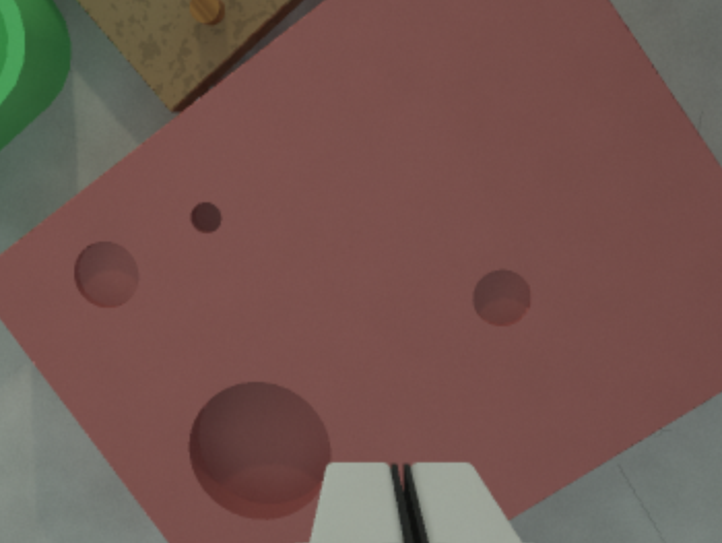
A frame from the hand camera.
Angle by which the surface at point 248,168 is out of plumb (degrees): 90°
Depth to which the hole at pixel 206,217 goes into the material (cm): 0.6 cm
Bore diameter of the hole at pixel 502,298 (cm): 1.5 cm
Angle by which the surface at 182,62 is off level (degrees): 0°
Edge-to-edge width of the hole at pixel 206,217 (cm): 0.9 cm
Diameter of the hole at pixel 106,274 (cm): 1.9 cm
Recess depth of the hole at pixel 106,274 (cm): 0.4 cm
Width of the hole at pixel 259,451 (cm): 4.1 cm
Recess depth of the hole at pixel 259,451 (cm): 1.2 cm
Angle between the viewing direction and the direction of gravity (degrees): 9°
